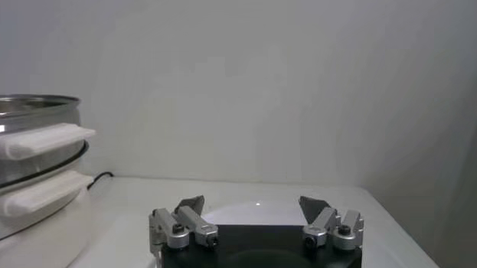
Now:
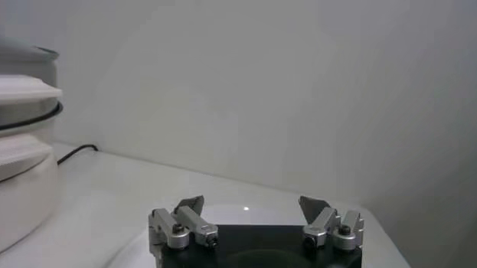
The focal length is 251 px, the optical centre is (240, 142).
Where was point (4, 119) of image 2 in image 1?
[54, 160]
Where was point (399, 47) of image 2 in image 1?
[365, 44]
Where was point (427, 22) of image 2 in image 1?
[385, 20]
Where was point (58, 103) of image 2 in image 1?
[84, 142]
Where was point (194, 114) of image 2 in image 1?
[196, 130]
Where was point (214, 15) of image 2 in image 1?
[201, 41]
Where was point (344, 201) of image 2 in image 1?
[341, 186]
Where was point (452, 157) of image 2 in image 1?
[428, 131]
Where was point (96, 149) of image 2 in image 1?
[112, 175]
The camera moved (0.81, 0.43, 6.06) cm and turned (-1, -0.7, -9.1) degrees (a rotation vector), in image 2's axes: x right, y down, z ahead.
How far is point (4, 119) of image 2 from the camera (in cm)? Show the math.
Match in image 1: (54, 160)
Lens distortion: small
Corrected for the turn = (54, 160) rotated by (1, 0.7, 9.1) degrees = (59, 126)
Parallax in x = 59 − 4 = 55 px
Pixels from centre = 59 − 240 = -181 px
Depth = (focal length × move right − pixels from centre × move ahead) / parallax = (251 × 0.81 − (-181) × 6.06) / 55 = (203.31 − (-1096.86)) / 55 = 1300.17 / 55 = 23.6 cm
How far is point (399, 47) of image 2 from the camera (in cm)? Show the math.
Match in image 1: (365, 44)
Lens distortion: small
Corrected for the turn = (365, 44) rotated by (1, 0.7, 9.1) degrees = (384, 60)
Parallax in x = 384 − 399 = -15 px
Pixels from centre = 384 − 240 = 144 px
Depth = (focal length × move right − pixels from centre × move ahead) / parallax = (251 × 0.81 − 144 × 6.06) / (-15) = (203.31 − 872.64) / (-15) = -669.33 / (-15) = 44.6 cm
